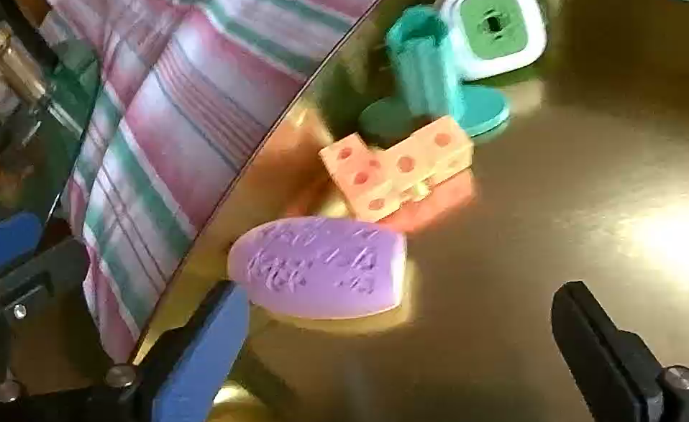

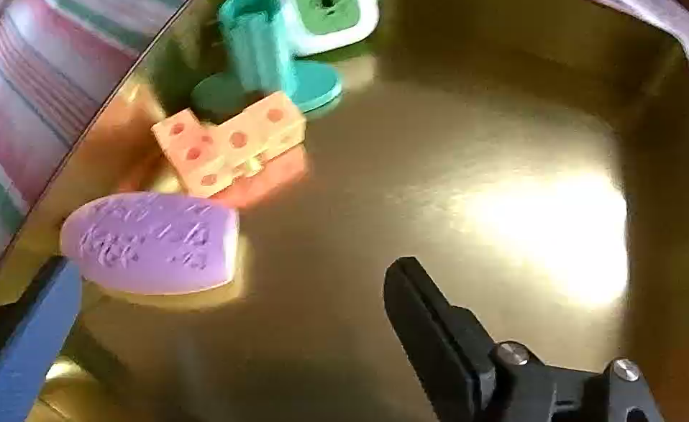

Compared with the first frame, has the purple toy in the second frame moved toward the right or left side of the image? Left.
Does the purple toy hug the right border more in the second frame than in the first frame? No.
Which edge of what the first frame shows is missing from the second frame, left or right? Left.
